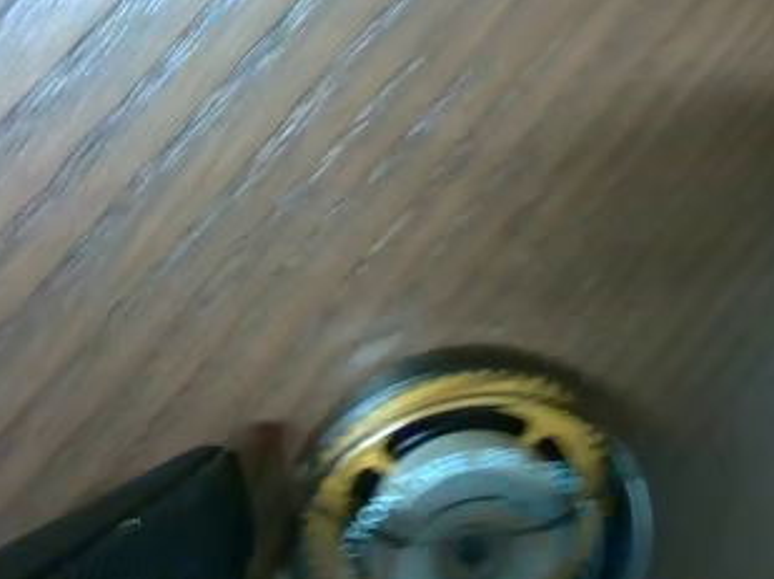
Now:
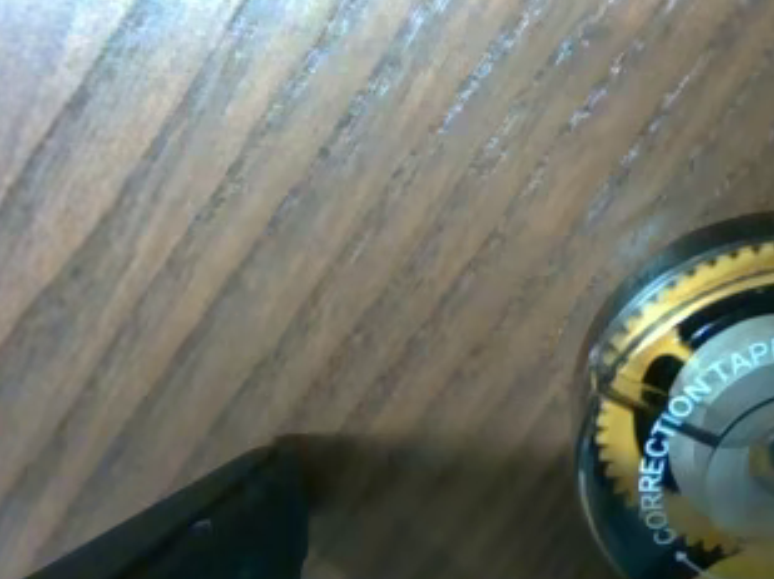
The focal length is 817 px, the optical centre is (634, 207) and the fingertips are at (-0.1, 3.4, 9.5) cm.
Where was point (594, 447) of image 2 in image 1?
[302, 554]
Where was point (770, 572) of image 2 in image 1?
out of view
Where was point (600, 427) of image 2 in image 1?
[307, 536]
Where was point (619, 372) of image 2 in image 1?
[321, 486]
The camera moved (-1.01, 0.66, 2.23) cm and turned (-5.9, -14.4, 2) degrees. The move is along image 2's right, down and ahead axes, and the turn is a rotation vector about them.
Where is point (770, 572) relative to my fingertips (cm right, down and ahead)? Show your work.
Match in image 1: out of view, so can't triangulate
Depth ≈ 9.6 cm
Right of the camera = (x - centre x) * depth / focal length = (770 - 634) * 9.6 / 817 = 1.6 cm
Down from the camera = (y - centre y) * depth / focal length = (572 - 207) * 9.6 / 817 = 4.3 cm
Offset = (right, down, depth) - fingertips = (1.6, 4.3, 9.6) - (-0.1, 3.4, 9.5) = (1.7, 0.9, 0.1) cm
Between the fingers? yes
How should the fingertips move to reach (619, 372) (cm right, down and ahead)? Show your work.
Match in image 1: (321, 486)
Lens distortion: small
Without the rotation = (321, 486) rotated by (5.9, 14.4, -2) degrees = (553, 388)
Parallax in x = 553 - 619 = -66 px
Pixels from centre = 553 - 634 = -81 px
Depth = (focal length * move right - pixels from centre * move ahead) / parallax = (817 * (-1.01) - (-81) * 2.23) / (-66) = (-825.17 - (-180.63)) / (-66) = -644.54 / (-66) = 9.8 cm
Right of the camera = (x - centre x) * depth / focal length = (619 - 634) * 9.8 / 817 = -0.2 cm
Down from the camera = (y - centre y) * depth / focal length = (372 - 207) * 9.8 / 817 = 2.0 cm
Offset = (right, down, depth) - fingertips = (-0.2, 2.0, 9.8) - (-0.1, 3.4, 9.5) = (-0.1, -1.4, 0.3) cm
Between the fingers? maybe
